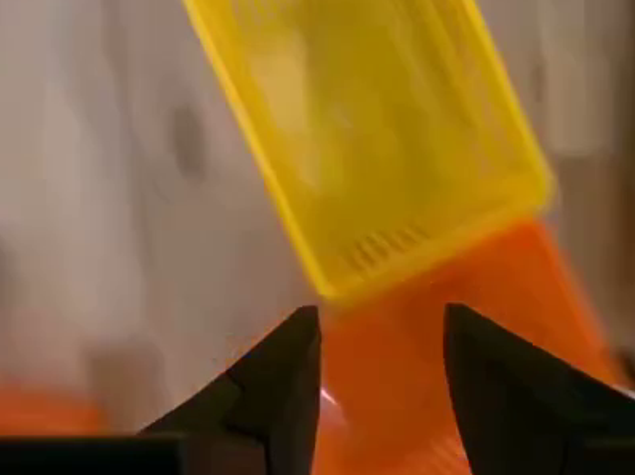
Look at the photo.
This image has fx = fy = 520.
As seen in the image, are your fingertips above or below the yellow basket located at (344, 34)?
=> below
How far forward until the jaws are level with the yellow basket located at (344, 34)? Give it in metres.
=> approx. 0.20 metres
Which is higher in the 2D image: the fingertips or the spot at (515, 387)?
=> the fingertips
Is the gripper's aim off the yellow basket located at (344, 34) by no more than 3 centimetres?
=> no
